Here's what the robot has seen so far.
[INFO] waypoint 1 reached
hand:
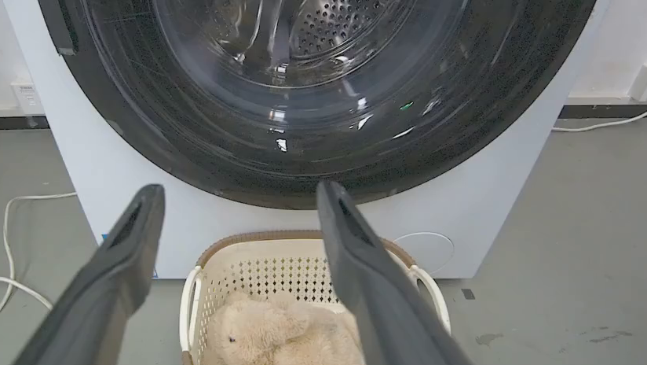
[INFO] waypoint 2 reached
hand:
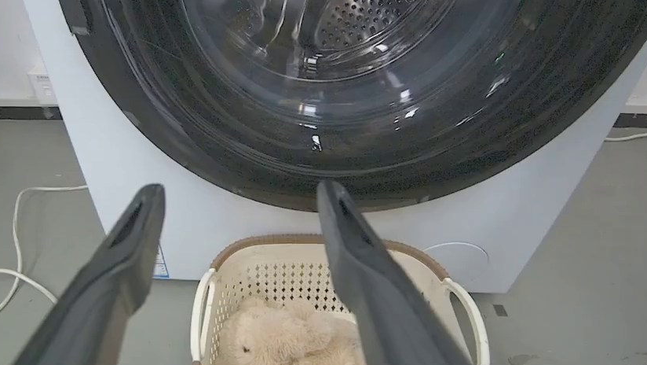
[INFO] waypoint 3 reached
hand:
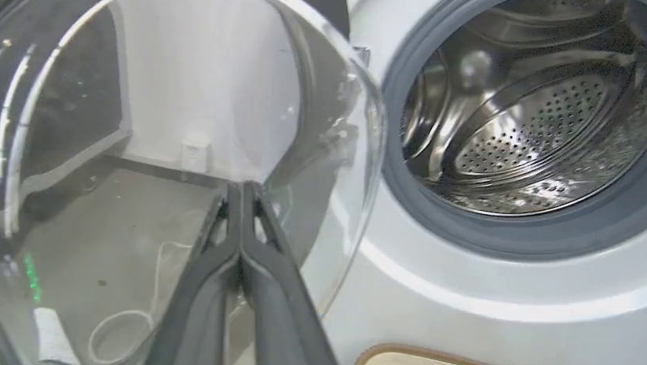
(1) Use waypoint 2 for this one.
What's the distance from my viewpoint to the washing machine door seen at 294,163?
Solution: approximately 40.6 cm
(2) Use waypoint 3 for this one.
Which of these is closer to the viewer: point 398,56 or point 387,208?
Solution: point 398,56
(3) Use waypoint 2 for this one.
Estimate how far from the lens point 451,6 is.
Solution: approximately 38.9 cm
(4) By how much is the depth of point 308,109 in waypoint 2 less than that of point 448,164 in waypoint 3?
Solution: 41.7 cm
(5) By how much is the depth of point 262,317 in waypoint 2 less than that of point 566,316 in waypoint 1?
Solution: 22.1 cm
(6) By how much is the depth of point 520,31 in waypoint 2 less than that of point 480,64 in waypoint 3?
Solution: 40.4 cm
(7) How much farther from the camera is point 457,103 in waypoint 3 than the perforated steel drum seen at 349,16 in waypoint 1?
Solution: 37.3 cm
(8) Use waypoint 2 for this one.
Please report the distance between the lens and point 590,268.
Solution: approximately 73.9 cm
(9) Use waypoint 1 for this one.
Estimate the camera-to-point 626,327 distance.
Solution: approximately 67.7 cm
